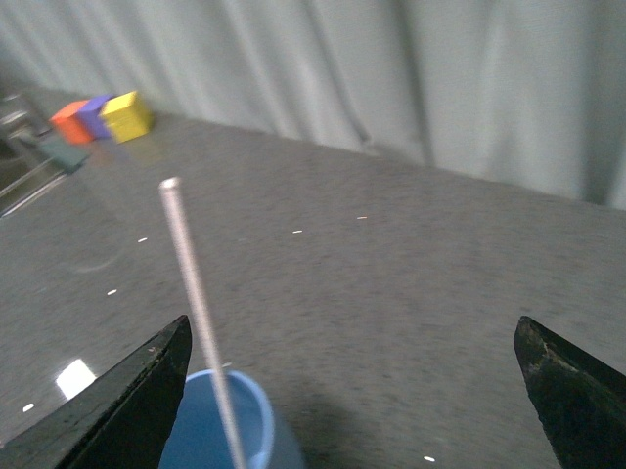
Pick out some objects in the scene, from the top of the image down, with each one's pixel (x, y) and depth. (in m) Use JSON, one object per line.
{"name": "white curtain", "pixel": [531, 94], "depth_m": 0.324}
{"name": "purple block", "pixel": [88, 114], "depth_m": 0.751}
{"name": "yellow block", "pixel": [126, 117], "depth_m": 0.720}
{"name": "orange block", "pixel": [67, 121], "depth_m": 0.766}

